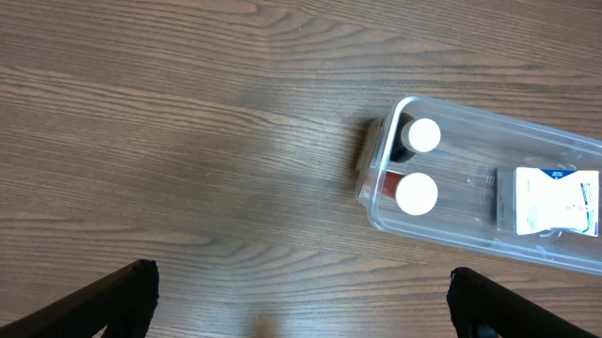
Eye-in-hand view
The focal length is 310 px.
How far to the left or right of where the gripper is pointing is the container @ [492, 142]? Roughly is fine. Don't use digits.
right by twenty-five centimetres

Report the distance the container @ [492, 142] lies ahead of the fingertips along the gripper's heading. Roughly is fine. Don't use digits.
thirty centimetres

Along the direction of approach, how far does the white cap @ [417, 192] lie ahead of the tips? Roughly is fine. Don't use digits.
fourteen centimetres

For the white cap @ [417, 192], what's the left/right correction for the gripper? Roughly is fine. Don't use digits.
right by nine centimetres

